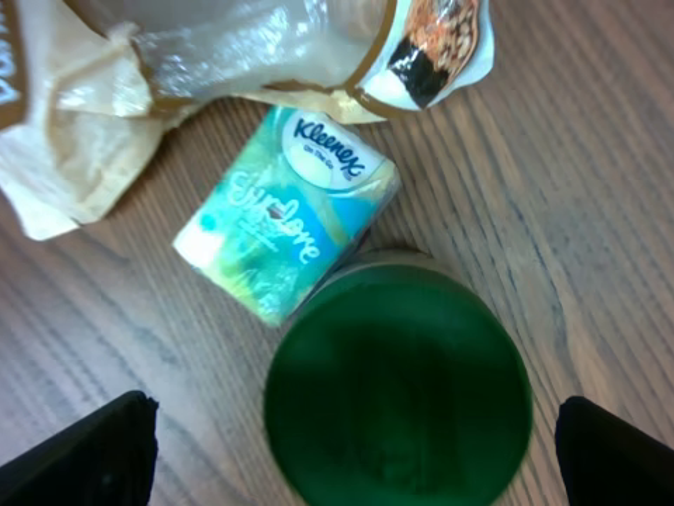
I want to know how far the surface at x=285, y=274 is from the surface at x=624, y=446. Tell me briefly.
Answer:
Around 0.117 m, point to point.
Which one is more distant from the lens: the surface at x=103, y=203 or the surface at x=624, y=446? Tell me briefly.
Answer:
I'd go with the surface at x=103, y=203.
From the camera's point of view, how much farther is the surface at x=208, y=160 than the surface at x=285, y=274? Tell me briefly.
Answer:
It's 0.032 m deeper.
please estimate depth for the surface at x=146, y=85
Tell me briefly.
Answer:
Its depth is about 0.155 m.
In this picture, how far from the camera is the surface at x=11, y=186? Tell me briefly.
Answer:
Maybe 0.201 m.
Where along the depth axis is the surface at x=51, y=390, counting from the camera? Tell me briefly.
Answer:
Roughly 0.216 m.
